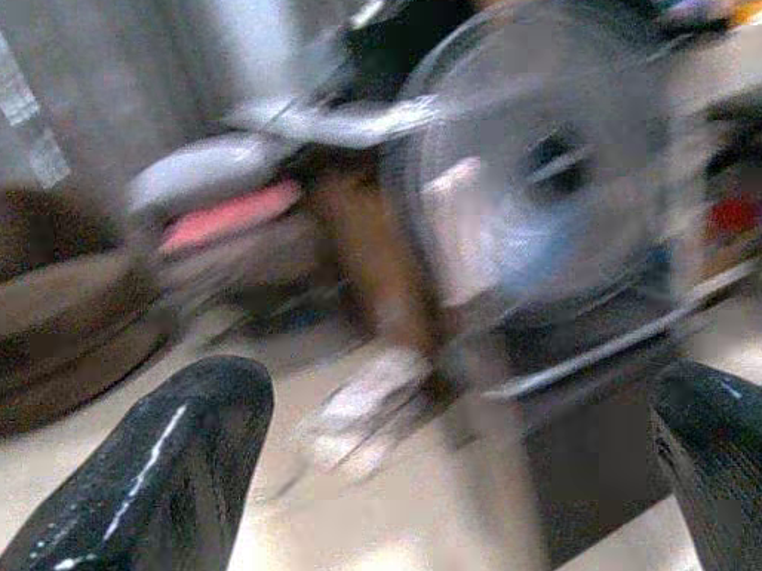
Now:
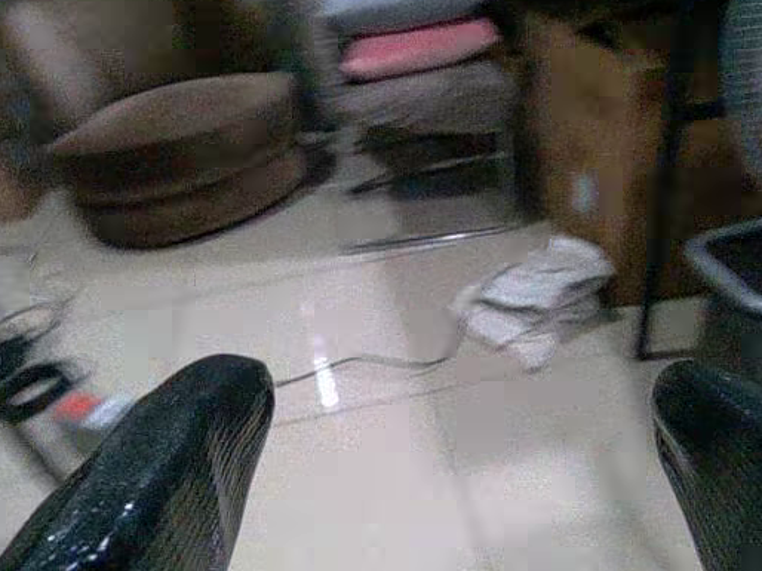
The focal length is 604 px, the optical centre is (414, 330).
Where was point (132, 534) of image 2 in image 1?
on the gripper
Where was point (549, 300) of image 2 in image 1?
[372, 411]
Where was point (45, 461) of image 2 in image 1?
out of view
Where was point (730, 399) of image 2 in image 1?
on the gripper
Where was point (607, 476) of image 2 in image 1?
[431, 559]
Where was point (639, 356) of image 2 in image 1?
[457, 444]
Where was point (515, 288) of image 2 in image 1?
[345, 406]
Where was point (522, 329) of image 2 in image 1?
[357, 442]
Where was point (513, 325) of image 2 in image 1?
[349, 439]
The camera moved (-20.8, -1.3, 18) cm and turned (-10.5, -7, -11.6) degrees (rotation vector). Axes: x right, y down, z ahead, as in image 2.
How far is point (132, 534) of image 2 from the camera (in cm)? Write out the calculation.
Same point in image 1: it moves with the camera, so can't triangulate
Estimated depth ~ 6.0 cm
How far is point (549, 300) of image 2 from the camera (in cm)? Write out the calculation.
Same point in image 1: (372, 411)
Lens distortion: small
Corrected for the turn = (372, 411) rotated by (10.5, 7, 11.6) degrees = (441, 298)
Shift in x = 441 - 549 = -108 px
Pixels from centre = 441 - 414 = 27 px
Depth = (focal length * move right - pixels from centre * move ahead) / shift = (604 * (-20.8) - 27 * 18) / (-108) = (-12563.2 - 486) / (-108) = -13049.2 / (-108) = 120.8 cm
